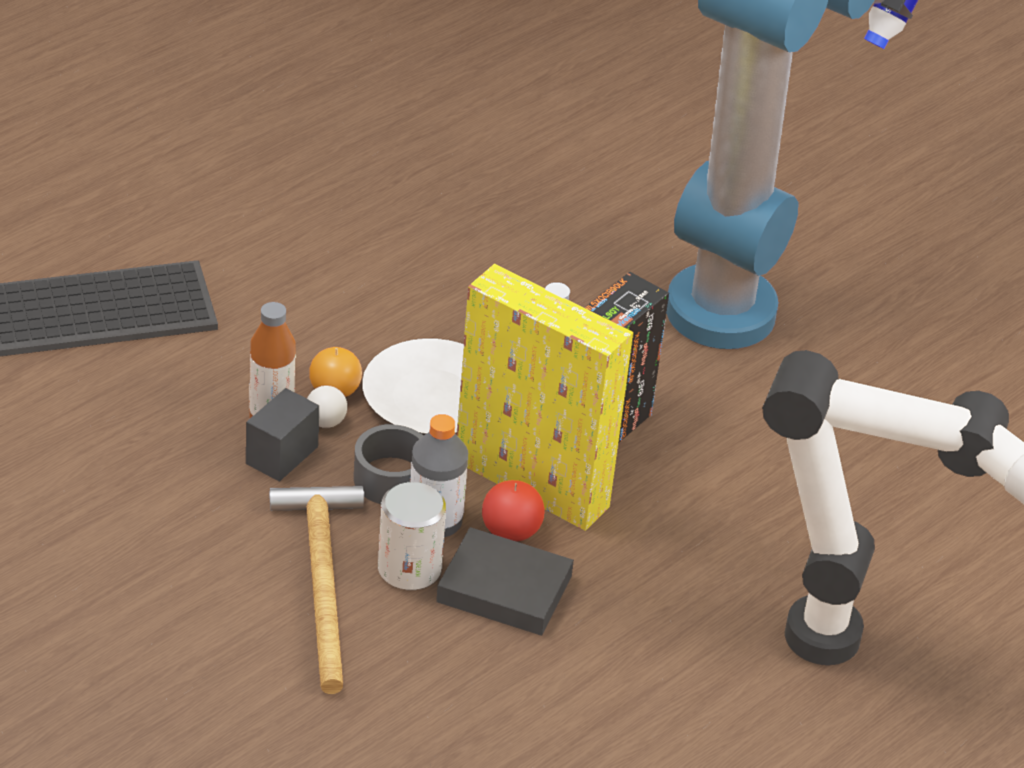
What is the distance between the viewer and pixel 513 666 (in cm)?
310.0

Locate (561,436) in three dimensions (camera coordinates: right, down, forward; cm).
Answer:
(5.8, 6.1, 320.6)

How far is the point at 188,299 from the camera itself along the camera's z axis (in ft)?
11.518

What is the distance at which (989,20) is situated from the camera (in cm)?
416.3

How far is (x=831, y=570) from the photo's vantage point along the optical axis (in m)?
3.044

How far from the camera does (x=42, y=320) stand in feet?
11.364

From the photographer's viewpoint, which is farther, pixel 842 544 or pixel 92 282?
pixel 92 282

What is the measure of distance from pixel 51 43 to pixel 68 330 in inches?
25.80

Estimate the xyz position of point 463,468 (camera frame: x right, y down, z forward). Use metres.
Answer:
(-0.057, 0.098, 3.190)

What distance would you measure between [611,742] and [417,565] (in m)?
0.312

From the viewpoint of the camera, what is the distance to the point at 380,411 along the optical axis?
3374 millimetres

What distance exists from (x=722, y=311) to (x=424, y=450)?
544 mm

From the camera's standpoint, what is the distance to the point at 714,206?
343.6cm

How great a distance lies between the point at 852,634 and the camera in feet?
10.262

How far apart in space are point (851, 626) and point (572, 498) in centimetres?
36.6

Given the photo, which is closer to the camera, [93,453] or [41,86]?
[93,453]

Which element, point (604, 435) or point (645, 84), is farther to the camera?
point (645, 84)
